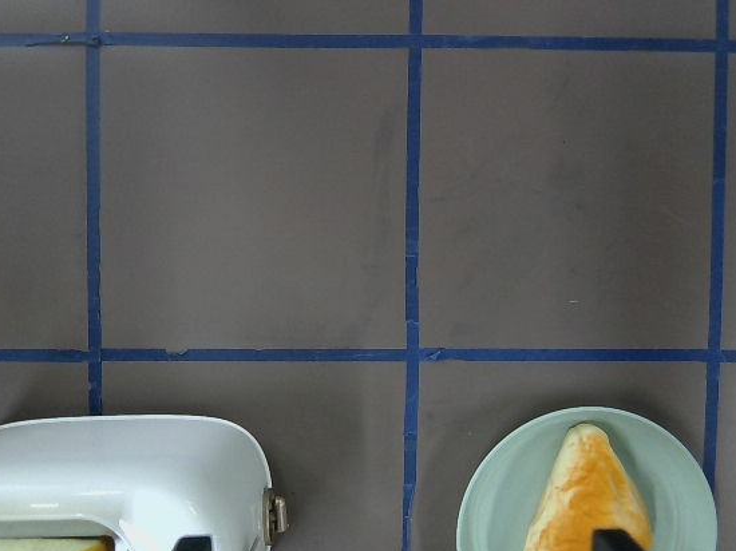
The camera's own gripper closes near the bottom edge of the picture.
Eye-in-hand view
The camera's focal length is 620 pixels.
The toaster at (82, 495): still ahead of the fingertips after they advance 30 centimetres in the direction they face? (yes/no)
No
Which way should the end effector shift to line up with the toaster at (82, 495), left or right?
Left
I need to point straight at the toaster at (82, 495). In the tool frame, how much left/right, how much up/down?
Left 15.3 centimetres, down 4.7 centimetres
